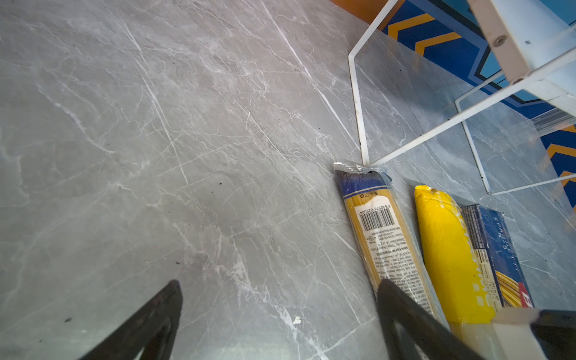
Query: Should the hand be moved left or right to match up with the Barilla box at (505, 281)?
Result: Right
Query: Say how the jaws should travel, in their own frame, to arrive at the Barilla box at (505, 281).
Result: 11.1 in to the right, 5.3 in down and 4.1 in forward
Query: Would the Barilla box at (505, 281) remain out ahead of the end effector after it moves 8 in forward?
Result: No
